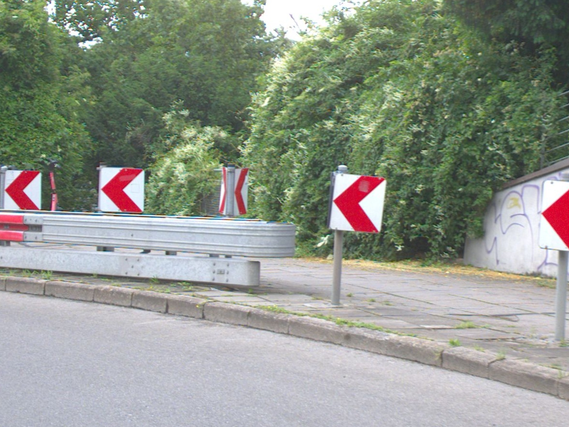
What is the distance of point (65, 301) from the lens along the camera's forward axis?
55.8ft

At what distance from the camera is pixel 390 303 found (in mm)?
15222

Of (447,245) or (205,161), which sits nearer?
(447,245)

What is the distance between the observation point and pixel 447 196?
68.1 feet

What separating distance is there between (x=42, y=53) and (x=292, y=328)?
21339 mm

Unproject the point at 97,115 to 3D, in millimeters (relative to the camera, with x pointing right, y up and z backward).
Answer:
(-4269, 2225, -37892)

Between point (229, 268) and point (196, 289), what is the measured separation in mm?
404

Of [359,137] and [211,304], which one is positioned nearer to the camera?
[211,304]

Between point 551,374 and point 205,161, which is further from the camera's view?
point 205,161

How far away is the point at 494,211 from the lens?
2076 cm

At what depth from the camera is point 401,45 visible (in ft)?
76.3

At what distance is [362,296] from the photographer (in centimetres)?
1601

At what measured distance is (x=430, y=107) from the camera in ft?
67.6

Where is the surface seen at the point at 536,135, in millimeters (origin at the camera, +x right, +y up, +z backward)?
(3041, 929, -19891)

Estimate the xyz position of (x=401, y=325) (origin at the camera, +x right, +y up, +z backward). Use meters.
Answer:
(0.99, -0.95, -14.12)

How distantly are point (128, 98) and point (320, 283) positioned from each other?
19.9m

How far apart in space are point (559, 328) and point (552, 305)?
1.96 m

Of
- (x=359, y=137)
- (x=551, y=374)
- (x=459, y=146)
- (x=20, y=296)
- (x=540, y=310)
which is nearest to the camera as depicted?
(x=551, y=374)

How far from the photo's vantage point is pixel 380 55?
2314 cm

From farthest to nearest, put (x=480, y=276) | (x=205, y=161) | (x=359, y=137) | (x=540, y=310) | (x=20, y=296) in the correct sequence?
1. (x=205, y=161)
2. (x=359, y=137)
3. (x=480, y=276)
4. (x=20, y=296)
5. (x=540, y=310)

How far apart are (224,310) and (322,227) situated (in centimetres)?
793

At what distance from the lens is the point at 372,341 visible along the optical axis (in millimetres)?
12819

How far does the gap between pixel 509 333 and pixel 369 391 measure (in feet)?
7.54
